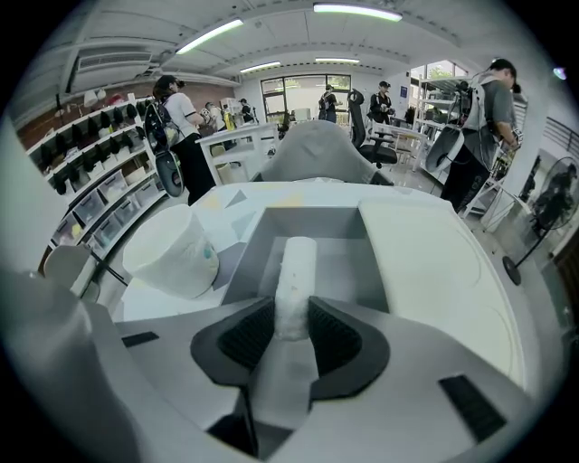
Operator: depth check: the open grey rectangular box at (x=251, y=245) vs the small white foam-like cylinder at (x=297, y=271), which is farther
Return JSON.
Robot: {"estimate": "open grey rectangular box"}
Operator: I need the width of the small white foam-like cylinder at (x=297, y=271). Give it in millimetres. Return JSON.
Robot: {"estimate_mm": 31}
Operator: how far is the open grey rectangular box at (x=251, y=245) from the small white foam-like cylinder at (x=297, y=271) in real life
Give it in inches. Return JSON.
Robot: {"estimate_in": 2.6}
